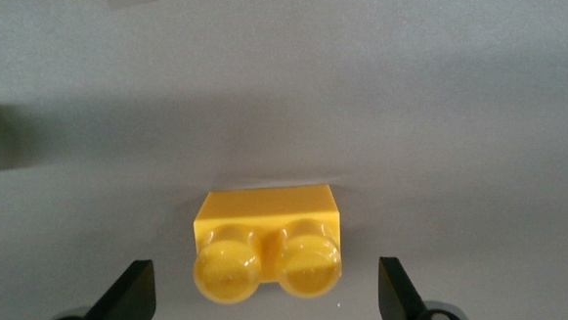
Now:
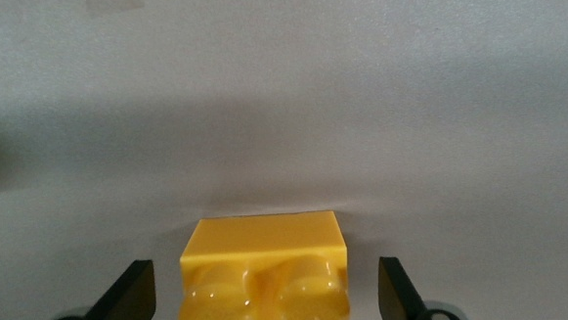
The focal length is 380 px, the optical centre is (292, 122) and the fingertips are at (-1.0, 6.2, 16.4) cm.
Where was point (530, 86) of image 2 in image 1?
[507, 72]
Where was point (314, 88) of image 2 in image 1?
[311, 74]
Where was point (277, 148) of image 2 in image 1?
[278, 128]
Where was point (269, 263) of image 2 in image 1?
[272, 226]
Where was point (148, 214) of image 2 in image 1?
[162, 187]
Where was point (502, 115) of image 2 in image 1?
[482, 99]
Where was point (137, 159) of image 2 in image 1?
[152, 137]
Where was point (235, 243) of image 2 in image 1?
[241, 210]
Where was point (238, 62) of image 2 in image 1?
[243, 50]
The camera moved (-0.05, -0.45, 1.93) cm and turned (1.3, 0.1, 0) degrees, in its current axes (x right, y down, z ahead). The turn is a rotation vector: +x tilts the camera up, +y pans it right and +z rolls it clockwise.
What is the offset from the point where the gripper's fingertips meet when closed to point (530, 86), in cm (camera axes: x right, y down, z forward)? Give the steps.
Match in image 1: (507, 72)
Lens distortion: small
With the camera's turn undone = (507, 72) rotated by (-1.3, -0.1, 0) degrees = (506, 81)
Shift in x = 506 - 530 = -24 px
Pixels from centre = 506 - 292 = 214 px
Depth = (focal length · move right - pixels from centre · move ahead) / shift = (380 · (-0.05) - 214 · 1.93) / (-24) = (-19 - 413.02) / (-24) = -432.02 / (-24) = 18.0 cm
Right of the camera = (x - centre x) · depth / focal length = (530 - 292) · 18.0 / 380 = 11.3 cm
Down from the camera = (y - centre y) · depth / focal length = (86 - 122) · 18.0 / 380 = -1.7 cm
From the fingertips = (right, down, depth) - fingertips = (11.3, -1.7, 18.0) - (-1.0, 6.2, 16.4) = (12.3, -7.9, 1.6) cm
If I closed now, would that point be between the fingertips? no
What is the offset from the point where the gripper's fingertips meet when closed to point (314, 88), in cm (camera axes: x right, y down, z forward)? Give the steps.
Match in image 1: (311, 74)
Lens distortion: small
With the camera's turn undone = (311, 74) rotated by (-1.3, -0.1, 0) degrees = (310, 83)
Shift in y = 83 - 88 = -5 px, too small to triangulate
Estimated depth ≈ 16.7 cm
Right of the camera = (x - centre x) · depth / focal length = (314 - 292) · 16.7 / 380 = 1.0 cm
Down from the camera = (y - centre y) · depth / focal length = (88 - 122) · 16.7 / 380 = -1.5 cm
From the fingertips = (right, down, depth) - fingertips = (1.0, -1.5, 16.7) - (-1.0, 6.2, 16.4) = (2.0, -7.7, 0.3) cm
If I closed now, would that point be between the fingertips? no
